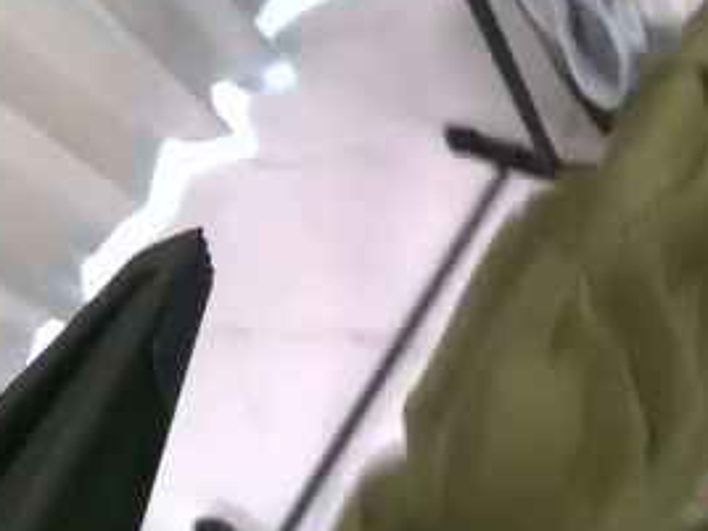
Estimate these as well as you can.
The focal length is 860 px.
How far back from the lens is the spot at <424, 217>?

Approximately 1.37 m.

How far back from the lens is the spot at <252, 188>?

Approximately 1.54 m.

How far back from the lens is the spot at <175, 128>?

Approximately 1.58 m.

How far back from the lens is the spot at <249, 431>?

Approximately 1.33 m.

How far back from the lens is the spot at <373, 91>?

Approximately 1.53 m.

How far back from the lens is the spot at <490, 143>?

Approximately 1.33 m.

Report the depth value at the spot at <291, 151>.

Approximately 1.54 m.

